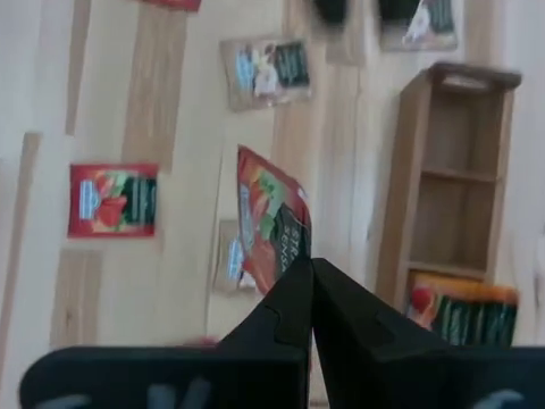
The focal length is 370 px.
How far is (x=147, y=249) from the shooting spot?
32.5cm

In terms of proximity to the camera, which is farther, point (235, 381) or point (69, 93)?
point (69, 93)

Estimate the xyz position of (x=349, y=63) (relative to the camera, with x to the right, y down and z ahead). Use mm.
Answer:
(72, -133, 347)

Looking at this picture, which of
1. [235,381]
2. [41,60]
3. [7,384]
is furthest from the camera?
[41,60]

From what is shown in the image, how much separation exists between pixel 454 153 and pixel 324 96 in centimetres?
13.2

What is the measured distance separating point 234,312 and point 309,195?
123mm

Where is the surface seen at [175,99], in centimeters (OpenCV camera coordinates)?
(-8.9, -9.6, 33.7)

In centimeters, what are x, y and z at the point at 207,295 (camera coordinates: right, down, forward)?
(-5.7, 8.0, 32.4)

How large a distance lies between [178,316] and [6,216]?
0.175 meters

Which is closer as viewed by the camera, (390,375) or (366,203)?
(390,375)

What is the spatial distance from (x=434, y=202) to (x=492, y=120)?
8.3 centimetres

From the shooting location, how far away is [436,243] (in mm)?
330

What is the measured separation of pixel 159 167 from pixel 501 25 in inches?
13.97

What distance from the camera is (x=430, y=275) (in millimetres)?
289

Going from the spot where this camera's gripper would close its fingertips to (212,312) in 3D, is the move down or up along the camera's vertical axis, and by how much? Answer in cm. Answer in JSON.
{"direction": "down", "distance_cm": 7.6}

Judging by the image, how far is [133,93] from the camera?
0.336m

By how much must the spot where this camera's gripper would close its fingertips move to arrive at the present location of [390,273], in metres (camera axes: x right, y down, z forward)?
(0.086, 0.038, 0.195)

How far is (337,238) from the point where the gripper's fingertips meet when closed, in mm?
229

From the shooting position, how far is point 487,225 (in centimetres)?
29.9

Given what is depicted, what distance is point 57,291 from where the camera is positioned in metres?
0.319

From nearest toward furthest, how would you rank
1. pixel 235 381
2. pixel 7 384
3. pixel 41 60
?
1. pixel 235 381
2. pixel 7 384
3. pixel 41 60

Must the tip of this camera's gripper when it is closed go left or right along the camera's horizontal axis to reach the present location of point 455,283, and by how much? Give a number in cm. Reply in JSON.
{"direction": "right", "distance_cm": 12.7}

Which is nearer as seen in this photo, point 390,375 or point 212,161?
point 390,375

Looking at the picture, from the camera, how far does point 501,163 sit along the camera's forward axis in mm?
294

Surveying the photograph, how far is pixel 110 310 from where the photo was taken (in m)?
0.319

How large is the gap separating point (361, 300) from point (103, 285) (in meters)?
0.300

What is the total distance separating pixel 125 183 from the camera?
12.82 inches
